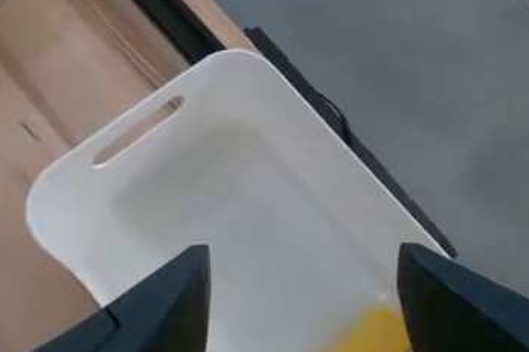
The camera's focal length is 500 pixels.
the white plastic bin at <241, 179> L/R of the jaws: left
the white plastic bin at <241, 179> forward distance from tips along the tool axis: 7.8 inches
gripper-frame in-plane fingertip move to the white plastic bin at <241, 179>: 1.0 inches left, 2.1 inches down
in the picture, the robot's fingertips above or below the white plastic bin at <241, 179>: below
